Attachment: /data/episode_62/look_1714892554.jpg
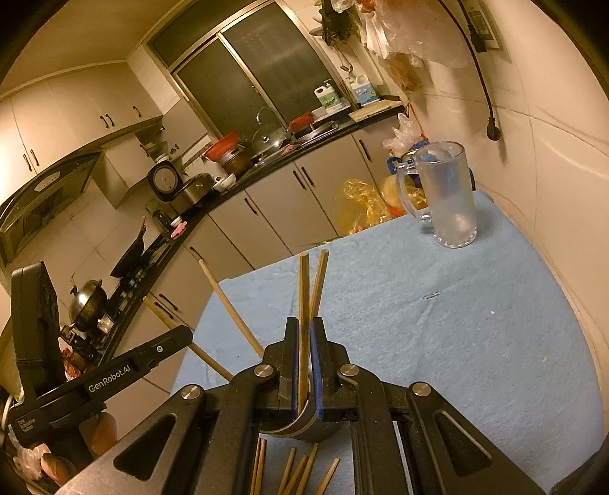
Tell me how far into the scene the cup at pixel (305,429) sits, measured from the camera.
About 17.5 centimeters.

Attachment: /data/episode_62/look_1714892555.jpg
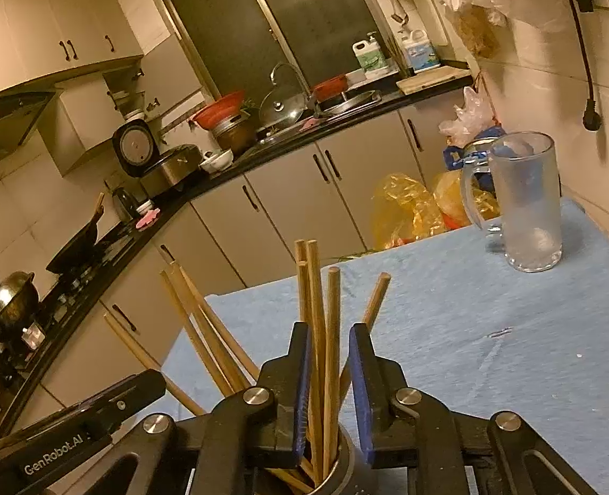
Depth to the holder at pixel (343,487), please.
About 17.3 centimeters.

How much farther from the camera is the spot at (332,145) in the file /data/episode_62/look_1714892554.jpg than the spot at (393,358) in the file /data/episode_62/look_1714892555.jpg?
83.0 centimeters.

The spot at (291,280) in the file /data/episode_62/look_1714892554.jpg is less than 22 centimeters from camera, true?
No.

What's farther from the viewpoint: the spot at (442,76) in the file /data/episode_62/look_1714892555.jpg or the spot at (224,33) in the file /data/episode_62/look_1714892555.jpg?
The spot at (224,33) in the file /data/episode_62/look_1714892555.jpg.

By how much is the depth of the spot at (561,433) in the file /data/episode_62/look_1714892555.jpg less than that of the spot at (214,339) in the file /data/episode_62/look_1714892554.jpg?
29.3 centimeters.

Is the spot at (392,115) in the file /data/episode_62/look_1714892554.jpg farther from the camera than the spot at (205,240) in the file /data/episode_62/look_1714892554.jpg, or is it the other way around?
The spot at (205,240) in the file /data/episode_62/look_1714892554.jpg.

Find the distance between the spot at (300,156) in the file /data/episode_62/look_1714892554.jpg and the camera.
About 123.2 centimeters.

